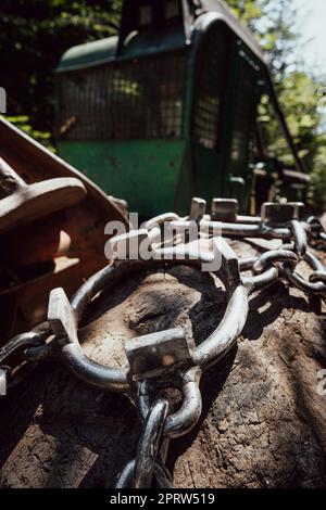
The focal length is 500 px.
[request] Check if point (x=164, y=301) is closer to camera than point (x=190, y=185). (Y/N)
[reply] Y
[request] How much distance separates the camera from the green painted metal panel at (x=134, y=170)? No need to be exact.
[reply] 473 cm
[request] Estimate the extra distance from the camera to point (x=189, y=59) compared with point (x=283, y=315). No need to be exact.
[reply] 228 cm
[request] Estimate the distance from the camera to the window grille at (x=123, y=100). No need to be exact.
[reply] 475 cm
